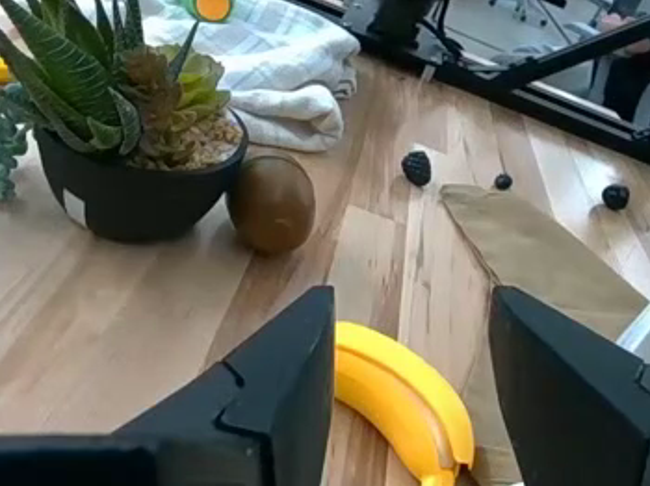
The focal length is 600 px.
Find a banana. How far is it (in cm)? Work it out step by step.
Location: (407, 403)
Edges: (375, 429), (438, 375)
Apparent size = √((438 - 375)² + (429 - 375)²) = 83 px
True size ≈ 3.6 cm
Distance = focal length · true size / apparent size = 600 · 3.6 / 83 = 26.0 cm
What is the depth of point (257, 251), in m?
0.338
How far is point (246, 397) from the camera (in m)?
0.065
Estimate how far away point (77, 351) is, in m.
0.244
